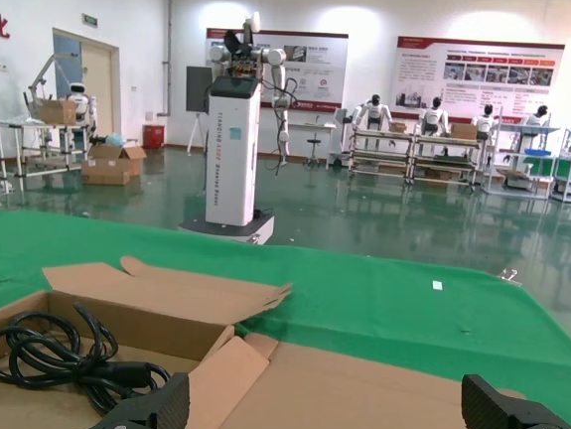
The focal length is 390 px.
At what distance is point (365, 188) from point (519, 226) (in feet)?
6.541

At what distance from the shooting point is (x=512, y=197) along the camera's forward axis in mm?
5424

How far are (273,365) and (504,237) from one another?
392.4 centimetres

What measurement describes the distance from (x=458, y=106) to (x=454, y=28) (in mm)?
1193

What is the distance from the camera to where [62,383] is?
0.395 meters

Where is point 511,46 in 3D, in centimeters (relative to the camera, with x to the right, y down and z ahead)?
(346.8, -258.0, 585.0)

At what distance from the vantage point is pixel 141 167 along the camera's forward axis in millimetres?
5823

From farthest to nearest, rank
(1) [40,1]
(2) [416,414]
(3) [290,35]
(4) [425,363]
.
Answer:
(3) [290,35]
(1) [40,1]
(4) [425,363]
(2) [416,414]

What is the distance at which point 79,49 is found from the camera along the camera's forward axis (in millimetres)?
5729

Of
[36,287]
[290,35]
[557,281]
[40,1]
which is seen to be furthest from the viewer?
[290,35]

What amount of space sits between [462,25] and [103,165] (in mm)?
5607

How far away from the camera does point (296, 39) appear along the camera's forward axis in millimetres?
6458

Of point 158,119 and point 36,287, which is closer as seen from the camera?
point 36,287

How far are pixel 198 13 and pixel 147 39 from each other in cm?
98.1

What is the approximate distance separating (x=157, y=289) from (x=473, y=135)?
6.007 m

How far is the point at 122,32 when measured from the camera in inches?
247.85

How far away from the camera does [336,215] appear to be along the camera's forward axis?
13.468 feet

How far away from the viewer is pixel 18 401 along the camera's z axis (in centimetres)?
37.2

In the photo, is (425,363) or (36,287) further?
(36,287)

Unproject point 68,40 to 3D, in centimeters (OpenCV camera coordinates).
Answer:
(-305.8, -245.4, 555.0)

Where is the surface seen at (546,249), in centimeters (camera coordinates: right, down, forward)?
(236.6, 31.9, 342.3)

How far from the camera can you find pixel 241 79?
256.4cm
